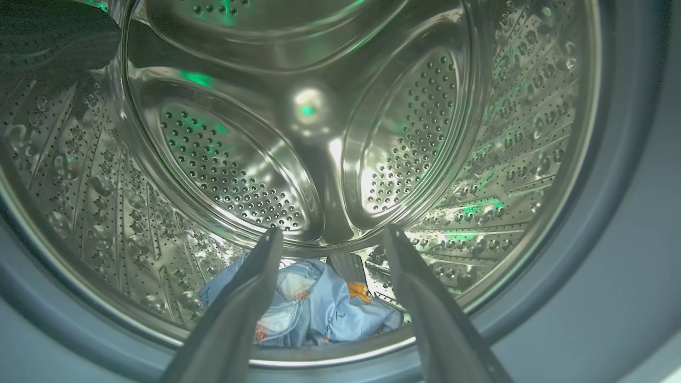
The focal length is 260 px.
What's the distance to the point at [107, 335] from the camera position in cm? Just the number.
14.5
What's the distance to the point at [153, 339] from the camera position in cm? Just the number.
15.9
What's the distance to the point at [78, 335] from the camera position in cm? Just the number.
13.4
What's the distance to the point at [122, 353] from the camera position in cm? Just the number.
14.6
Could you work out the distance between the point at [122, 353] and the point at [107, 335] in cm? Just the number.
1.4
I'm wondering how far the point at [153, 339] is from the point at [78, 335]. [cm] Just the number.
3.8
